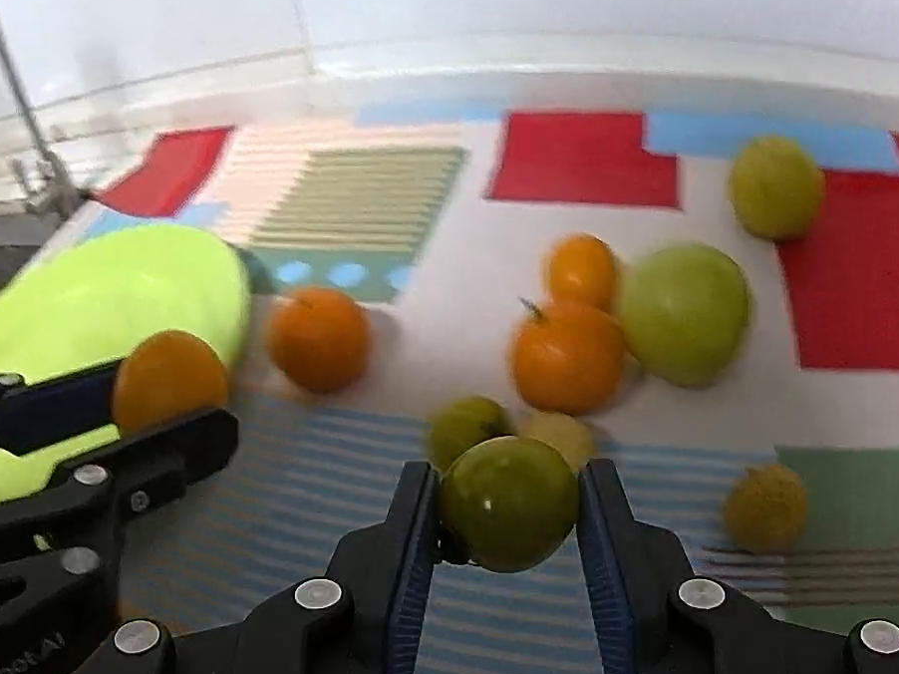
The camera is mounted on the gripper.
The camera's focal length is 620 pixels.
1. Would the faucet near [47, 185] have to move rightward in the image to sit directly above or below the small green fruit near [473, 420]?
Yes
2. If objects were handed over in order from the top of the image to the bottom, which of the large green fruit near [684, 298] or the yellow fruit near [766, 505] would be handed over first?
The large green fruit
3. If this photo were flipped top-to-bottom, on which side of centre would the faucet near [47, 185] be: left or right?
Left
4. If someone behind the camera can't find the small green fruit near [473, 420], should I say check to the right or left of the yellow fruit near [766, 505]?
Left
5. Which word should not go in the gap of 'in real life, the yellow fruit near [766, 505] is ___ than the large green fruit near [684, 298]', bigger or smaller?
Bigger
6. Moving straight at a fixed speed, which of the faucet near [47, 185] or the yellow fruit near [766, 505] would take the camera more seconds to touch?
The faucet
